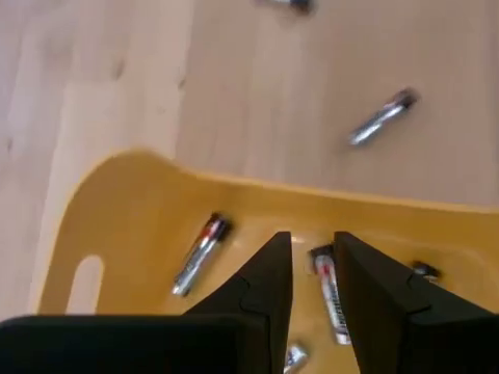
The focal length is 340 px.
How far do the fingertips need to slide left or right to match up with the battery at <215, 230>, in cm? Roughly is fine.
Left 5 cm.
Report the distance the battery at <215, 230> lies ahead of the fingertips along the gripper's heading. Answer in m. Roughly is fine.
Approx. 0.08 m.
